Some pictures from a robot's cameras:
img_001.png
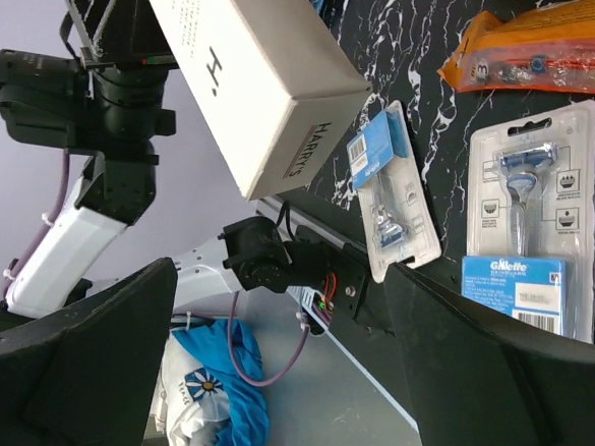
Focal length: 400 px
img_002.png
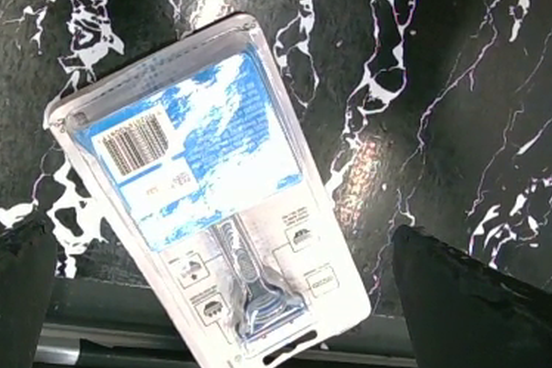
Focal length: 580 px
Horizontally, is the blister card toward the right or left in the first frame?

right

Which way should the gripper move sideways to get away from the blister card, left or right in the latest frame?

right

